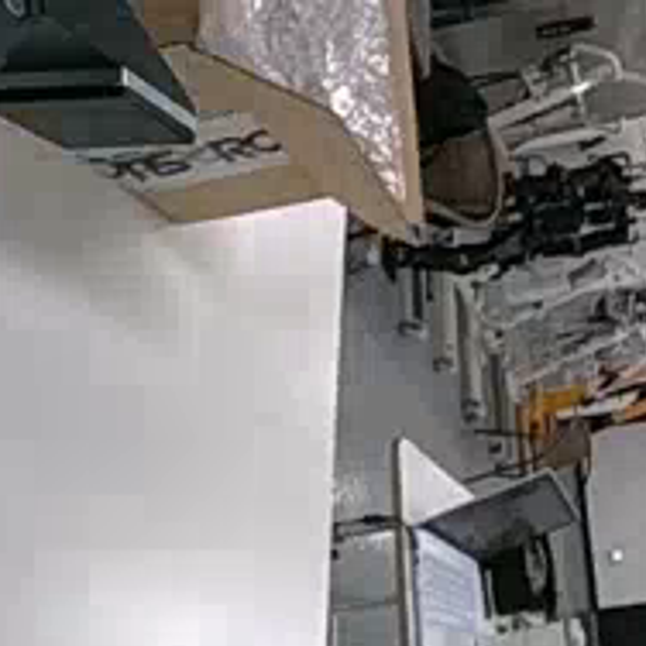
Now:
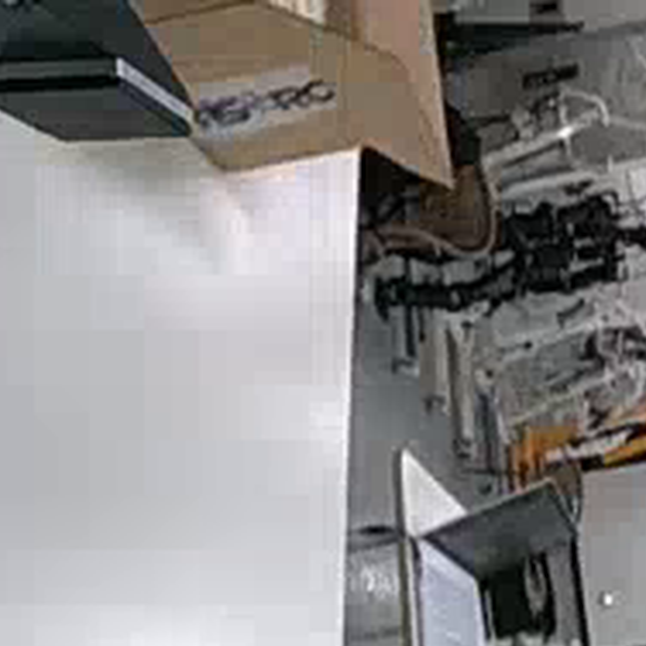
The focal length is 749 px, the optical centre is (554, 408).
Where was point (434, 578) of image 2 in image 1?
[432, 567]
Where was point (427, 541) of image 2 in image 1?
[426, 530]
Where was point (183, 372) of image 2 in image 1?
[154, 424]
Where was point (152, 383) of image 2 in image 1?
[120, 443]
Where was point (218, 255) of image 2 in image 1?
[192, 292]
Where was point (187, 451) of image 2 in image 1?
[158, 507]
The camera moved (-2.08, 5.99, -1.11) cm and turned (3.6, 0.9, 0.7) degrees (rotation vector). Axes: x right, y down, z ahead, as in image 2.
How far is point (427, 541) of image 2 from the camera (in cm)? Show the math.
In image 1: (426, 530)
Lens distortion: small
With the camera's turn undone = (426, 530) rotated by (-3.6, -0.9, -0.7) degrees = (414, 581)
Parallax in y = 581 − 541 = 40 px
Pixels from centre = 581 − 408 = 173 px
Depth = (focal length × move down − pixels from centre × move ahead) ÷ parallax = (749 × 5.99 − 173 × (-1.11)) ÷ 40 = (4486.51 − (-192.03)) ÷ 40 = 4678.54 ÷ 40 = 117.0 cm
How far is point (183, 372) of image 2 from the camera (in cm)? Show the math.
In image 1: (154, 424)
Lens distortion: small
With the camera's turn undone = (154, 424) rotated by (-3.6, -0.9, -0.7) degrees = (138, 477)
Parallax in y = 477 − 372 = 105 px
Pixels from centre = 477 − 408 = 69 px
Depth = (focal length × move down − pixels from centre × move ahead) ÷ parallax = (749 × 5.99 − 69 × (-1.11)) ÷ 105 = (4486.51 − (-76.59)) ÷ 105 = 4563.1 ÷ 105 = 43.5 cm
